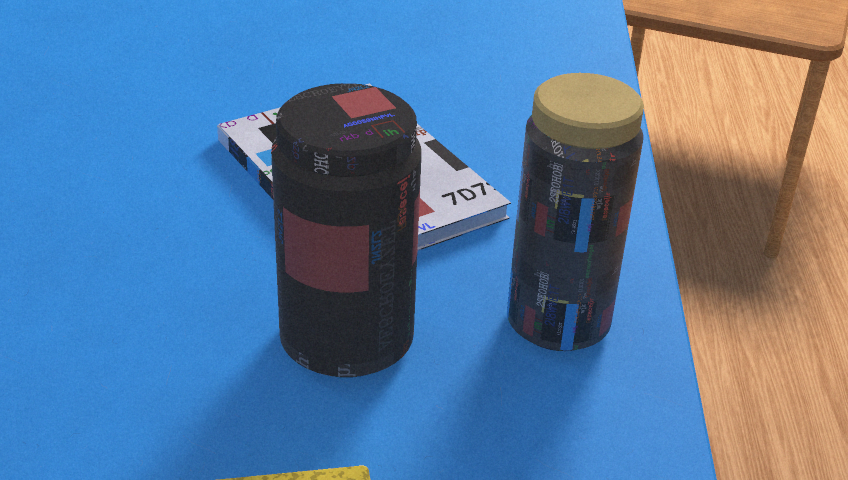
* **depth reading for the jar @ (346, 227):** 580 mm.
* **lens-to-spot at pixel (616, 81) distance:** 617 mm.
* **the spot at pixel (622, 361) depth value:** 667 mm.
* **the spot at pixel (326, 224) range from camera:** 580 mm.
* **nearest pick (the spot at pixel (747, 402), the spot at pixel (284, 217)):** The spot at pixel (284, 217).
